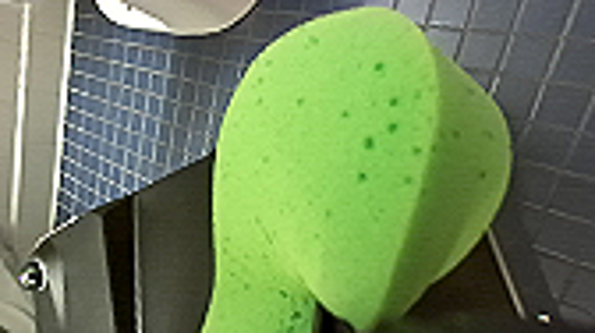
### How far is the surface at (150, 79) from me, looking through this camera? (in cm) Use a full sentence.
Along the camera's viewing axis, the surface at (150, 79) is 73.6cm out.

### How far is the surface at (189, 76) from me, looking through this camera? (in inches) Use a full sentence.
From the lens, the surface at (189, 76) is about 26.2in away.

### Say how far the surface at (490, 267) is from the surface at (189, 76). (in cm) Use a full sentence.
The distance from the surface at (490, 267) to the surface at (189, 76) is 63.8cm.

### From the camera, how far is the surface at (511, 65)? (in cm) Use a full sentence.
In camera coordinates, the surface at (511, 65) has a depth of 40.2cm.

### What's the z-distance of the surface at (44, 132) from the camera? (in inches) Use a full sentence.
Relative to the camera, the surface at (44, 132) sits at a depth of 36.0in.

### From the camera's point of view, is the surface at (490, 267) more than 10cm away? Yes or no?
Yes

